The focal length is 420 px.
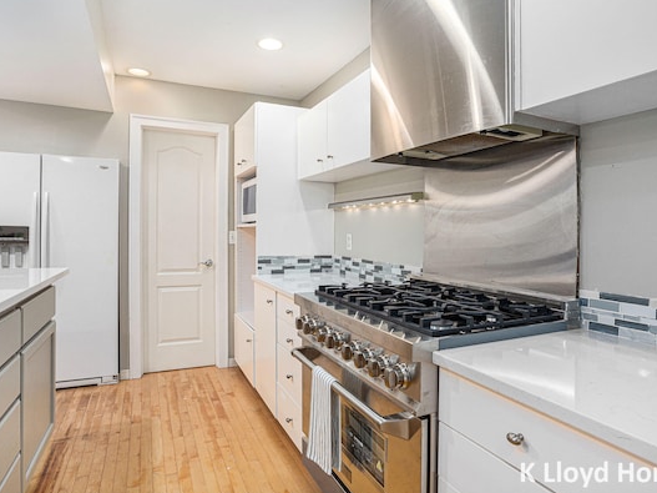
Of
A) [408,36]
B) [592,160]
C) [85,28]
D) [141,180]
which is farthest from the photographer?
[141,180]

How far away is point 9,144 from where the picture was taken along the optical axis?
323 cm

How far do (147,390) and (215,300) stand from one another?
0.92m

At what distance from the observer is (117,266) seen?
3393 mm

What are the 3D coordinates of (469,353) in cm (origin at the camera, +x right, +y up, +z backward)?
(39, -29, -116)

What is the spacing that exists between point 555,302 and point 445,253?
660mm

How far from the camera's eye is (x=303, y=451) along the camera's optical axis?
2.08m

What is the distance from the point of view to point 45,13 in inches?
78.1

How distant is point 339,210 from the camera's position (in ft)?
10.5

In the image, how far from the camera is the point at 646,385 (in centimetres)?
92

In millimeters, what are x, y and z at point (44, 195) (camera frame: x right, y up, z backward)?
(-2085, 377, -3102)

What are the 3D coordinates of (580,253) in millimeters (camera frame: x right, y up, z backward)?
(886, -26, -1470)

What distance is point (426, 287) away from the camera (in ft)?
6.73

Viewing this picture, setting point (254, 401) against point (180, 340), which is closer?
point (254, 401)

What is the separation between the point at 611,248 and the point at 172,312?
11.2 ft

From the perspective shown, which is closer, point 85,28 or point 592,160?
point 592,160

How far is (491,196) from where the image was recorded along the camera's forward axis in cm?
182

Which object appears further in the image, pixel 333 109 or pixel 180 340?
pixel 180 340

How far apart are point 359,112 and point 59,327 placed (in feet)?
9.03

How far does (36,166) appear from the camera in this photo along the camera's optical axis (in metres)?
3.09

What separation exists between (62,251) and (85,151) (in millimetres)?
844

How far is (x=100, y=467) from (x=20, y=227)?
1.82 metres

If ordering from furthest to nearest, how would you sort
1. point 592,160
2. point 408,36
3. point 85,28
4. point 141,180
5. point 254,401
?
point 141,180 > point 254,401 > point 85,28 > point 408,36 > point 592,160
